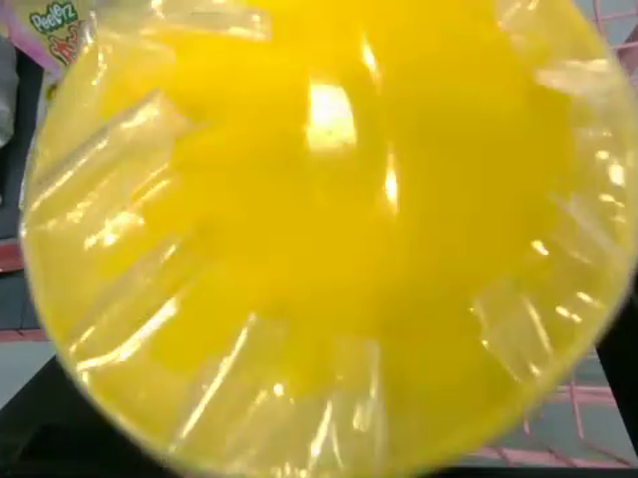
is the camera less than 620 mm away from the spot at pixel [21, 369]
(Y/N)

N.

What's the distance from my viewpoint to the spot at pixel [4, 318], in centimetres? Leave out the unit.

106.6

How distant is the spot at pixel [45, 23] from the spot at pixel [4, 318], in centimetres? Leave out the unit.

94.7

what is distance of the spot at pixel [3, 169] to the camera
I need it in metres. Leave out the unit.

0.559

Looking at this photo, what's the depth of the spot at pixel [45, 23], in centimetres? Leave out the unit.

34.4

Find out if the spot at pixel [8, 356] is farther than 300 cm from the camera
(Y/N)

N.

